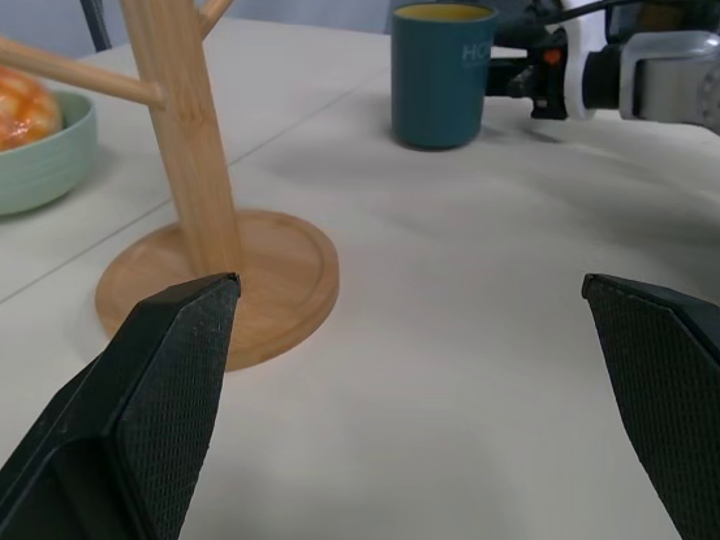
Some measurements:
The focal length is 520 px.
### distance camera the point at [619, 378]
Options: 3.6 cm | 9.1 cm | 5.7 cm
9.1 cm

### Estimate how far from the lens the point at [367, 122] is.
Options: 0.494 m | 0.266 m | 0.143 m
0.494 m

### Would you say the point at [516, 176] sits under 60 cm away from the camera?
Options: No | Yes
Yes

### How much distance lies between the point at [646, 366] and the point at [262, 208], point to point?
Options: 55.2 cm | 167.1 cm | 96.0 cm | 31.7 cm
31.7 cm

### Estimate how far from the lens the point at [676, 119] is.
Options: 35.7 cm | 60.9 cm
35.7 cm

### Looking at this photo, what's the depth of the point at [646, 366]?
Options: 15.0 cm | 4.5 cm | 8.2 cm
8.2 cm

